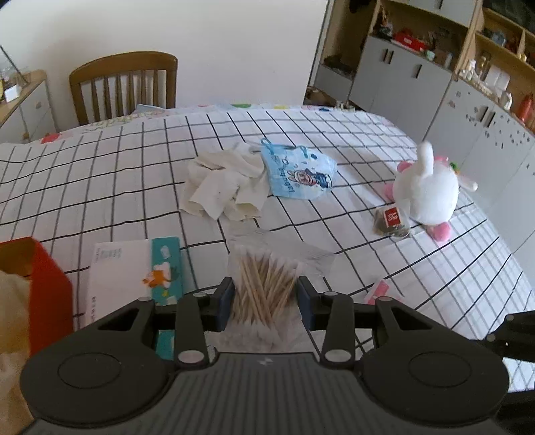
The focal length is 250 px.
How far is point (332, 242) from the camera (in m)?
0.259
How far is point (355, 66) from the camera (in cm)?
223.8
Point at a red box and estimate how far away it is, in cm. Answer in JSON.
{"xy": [409, 41], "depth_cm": 148.6}
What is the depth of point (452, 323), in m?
0.206
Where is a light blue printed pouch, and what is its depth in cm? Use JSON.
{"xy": [301, 172], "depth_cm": 32.0}
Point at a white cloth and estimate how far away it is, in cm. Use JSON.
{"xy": [227, 181], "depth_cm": 27.1}
